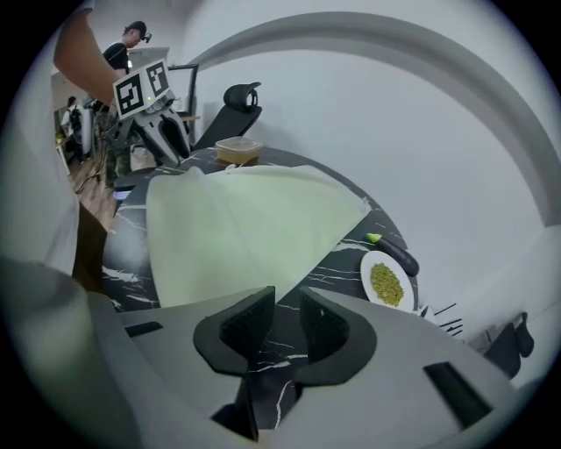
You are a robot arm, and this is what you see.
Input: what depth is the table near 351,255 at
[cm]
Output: Around 24.7 cm.
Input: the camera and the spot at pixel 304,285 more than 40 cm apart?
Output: Nope.
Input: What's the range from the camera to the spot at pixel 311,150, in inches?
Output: Looks like 29.5 in.
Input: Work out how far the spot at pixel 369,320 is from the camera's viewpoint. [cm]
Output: Somewhere near 5.5 cm.
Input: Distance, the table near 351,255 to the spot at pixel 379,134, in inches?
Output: approx 24.9 in
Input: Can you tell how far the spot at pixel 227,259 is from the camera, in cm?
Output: I'd say 17.7 cm.
